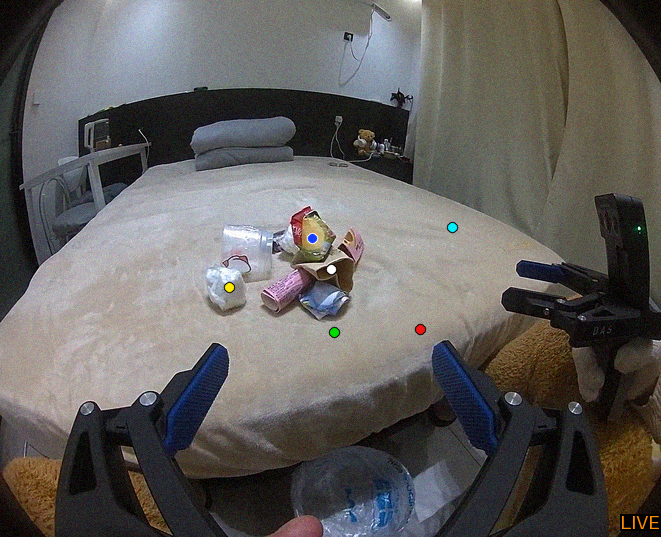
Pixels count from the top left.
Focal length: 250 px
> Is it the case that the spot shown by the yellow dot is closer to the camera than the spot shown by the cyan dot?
yes
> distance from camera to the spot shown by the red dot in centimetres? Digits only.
31.2
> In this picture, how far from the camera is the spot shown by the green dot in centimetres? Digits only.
29.4
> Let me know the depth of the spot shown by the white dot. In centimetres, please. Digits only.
31.4
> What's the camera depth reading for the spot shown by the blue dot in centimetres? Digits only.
32.3
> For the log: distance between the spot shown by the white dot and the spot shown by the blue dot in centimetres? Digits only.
4.7
